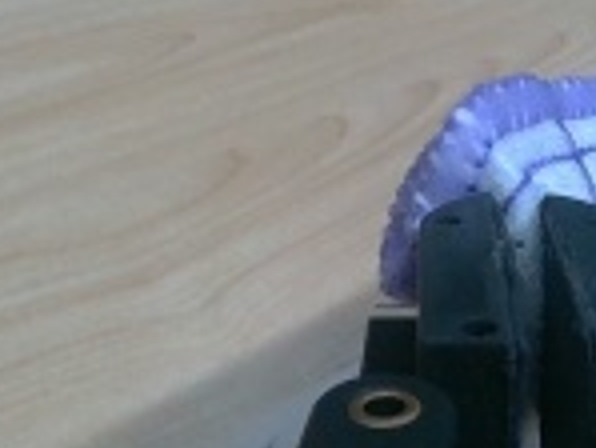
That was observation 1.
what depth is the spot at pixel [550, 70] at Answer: The spot at pixel [550, 70] sits 35.4 cm from the camera.
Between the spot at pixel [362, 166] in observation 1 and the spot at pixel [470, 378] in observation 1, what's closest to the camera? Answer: Of the spot at pixel [362, 166] in observation 1 and the spot at pixel [470, 378] in observation 1, the shallower in depth is the spot at pixel [470, 378] in observation 1.
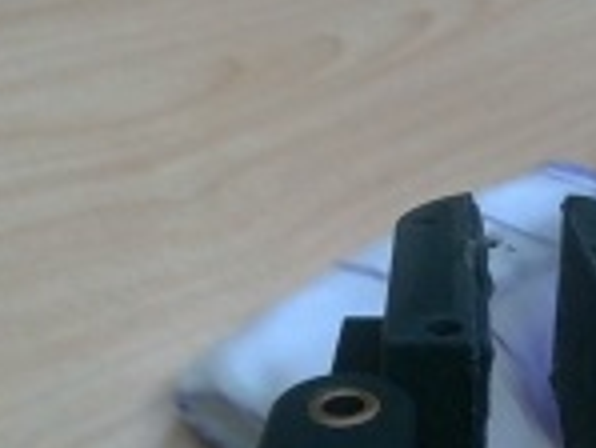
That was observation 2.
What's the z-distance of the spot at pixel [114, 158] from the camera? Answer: The spot at pixel [114, 158] has a depth from the camera of 24.8 cm.
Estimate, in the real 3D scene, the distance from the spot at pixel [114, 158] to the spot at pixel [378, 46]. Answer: The 3D distance between the spot at pixel [114, 158] and the spot at pixel [378, 46] comes to 11.5 cm.
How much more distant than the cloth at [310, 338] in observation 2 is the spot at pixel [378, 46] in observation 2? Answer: Behind the cloth at [310, 338] in observation 2, at a greater camera distance, sits the spot at pixel [378, 46] in observation 2, by 12.3 cm.
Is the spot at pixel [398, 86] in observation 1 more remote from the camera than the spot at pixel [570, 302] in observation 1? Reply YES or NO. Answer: YES
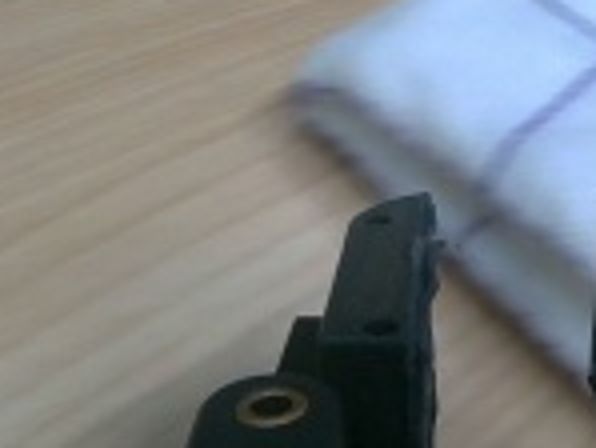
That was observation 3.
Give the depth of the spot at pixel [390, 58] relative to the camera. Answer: The camera sees the spot at pixel [390, 58] at a depth of 16.1 cm.
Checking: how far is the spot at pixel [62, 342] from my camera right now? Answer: Seen from the camera, the spot at pixel [62, 342] lies at a depth of 14.0 cm.
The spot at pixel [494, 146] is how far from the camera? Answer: Relative to the camera, the spot at pixel [494, 146] sits at a depth of 14.8 cm.
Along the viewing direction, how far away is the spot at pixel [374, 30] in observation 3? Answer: The spot at pixel [374, 30] in observation 3 has a depth from the camera of 16.5 cm.
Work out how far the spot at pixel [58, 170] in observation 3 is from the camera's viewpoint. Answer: Along the camera's viewing axis, the spot at pixel [58, 170] in observation 3 is 16.0 cm out.
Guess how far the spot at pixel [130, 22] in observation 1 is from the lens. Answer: From the lens, the spot at pixel [130, 22] in observation 1 is about 32.8 cm away.
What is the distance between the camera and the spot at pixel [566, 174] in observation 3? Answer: From where the picture was taken, the spot at pixel [566, 174] in observation 3 is about 14.2 cm away.
